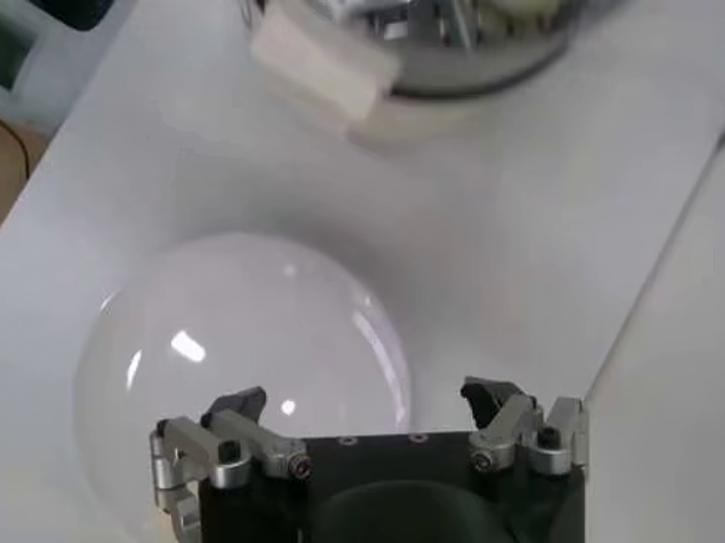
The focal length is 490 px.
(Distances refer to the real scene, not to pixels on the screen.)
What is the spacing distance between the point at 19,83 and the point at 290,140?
0.752 metres

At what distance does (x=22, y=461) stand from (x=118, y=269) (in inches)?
7.77

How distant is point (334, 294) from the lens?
47.1 cm

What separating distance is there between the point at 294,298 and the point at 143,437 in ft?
0.633

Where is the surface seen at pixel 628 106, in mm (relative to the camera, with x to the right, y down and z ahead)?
(285, -177, 536)

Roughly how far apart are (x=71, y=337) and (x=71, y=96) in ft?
2.281

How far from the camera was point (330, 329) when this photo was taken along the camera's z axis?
0.473 meters

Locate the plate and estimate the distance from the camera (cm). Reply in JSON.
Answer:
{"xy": [234, 369], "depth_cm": 46.0}

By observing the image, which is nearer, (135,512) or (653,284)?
(135,512)

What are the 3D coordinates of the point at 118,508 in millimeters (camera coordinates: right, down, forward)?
(-229, 223, 439)

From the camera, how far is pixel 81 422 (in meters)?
0.434

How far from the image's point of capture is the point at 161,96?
44.9 cm

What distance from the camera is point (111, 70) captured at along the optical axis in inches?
17.32

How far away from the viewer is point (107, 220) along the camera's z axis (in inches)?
17.29

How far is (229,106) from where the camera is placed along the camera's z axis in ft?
1.519

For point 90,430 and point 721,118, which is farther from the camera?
point 721,118

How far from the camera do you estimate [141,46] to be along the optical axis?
445mm

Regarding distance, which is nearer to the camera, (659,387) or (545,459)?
(545,459)
